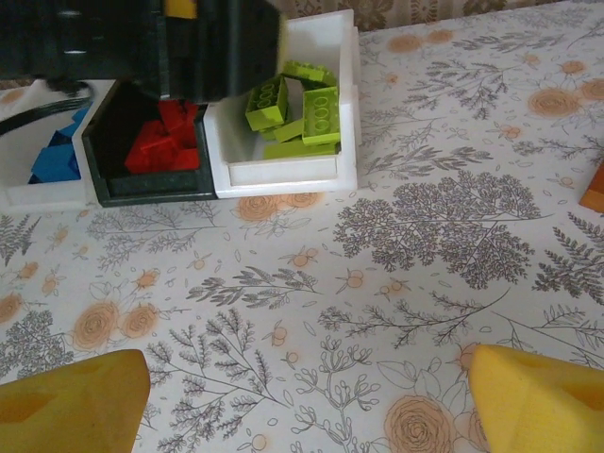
the white tray at (283, 173) camera distance (m):
0.300
the black tray at (151, 187) distance from viewpoint (m):
0.331
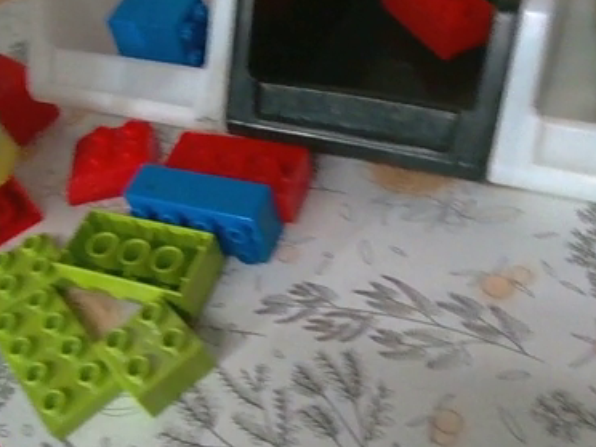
the long red brick at (249, 162) camera distance (m):
0.284
the long blue brick at (201, 209) distance from viewpoint (m):
0.260
